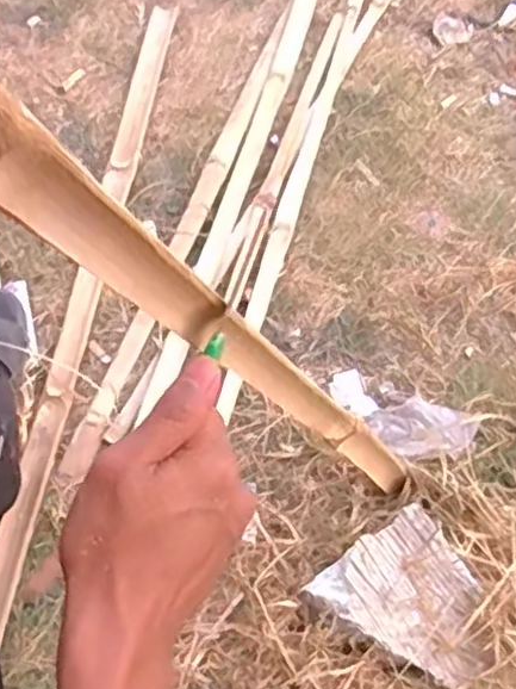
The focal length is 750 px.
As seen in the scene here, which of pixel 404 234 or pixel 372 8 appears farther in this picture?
pixel 372 8

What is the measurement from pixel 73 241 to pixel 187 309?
7.3 cm

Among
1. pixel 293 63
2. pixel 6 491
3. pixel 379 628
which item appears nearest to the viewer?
pixel 379 628

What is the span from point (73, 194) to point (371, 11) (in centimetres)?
98.1

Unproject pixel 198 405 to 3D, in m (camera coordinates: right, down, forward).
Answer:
(-0.025, 0.026, 0.317)

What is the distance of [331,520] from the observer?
2.294 ft

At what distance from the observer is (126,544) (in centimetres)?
29.1

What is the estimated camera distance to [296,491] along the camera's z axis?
2.391 ft

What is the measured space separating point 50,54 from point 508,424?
2.541 ft

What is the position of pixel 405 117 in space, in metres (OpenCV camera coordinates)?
(0.191, -0.289, 1.012)

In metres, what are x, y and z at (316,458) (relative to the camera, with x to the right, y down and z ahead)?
(0.059, 0.115, 0.746)

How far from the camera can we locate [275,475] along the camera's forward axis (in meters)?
0.739

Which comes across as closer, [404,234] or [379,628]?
[379,628]

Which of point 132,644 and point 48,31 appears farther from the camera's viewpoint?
point 48,31

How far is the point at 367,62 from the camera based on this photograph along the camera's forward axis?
3.476ft

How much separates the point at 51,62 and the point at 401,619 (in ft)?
2.802

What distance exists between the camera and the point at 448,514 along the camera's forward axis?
664mm

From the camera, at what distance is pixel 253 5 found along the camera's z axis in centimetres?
111.5

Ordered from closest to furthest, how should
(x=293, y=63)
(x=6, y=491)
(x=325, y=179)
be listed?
(x=6, y=491) → (x=325, y=179) → (x=293, y=63)

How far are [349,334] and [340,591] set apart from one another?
306 mm

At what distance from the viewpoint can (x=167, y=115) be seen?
1004 millimetres

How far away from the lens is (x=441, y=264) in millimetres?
896

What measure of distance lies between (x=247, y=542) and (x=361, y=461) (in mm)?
144
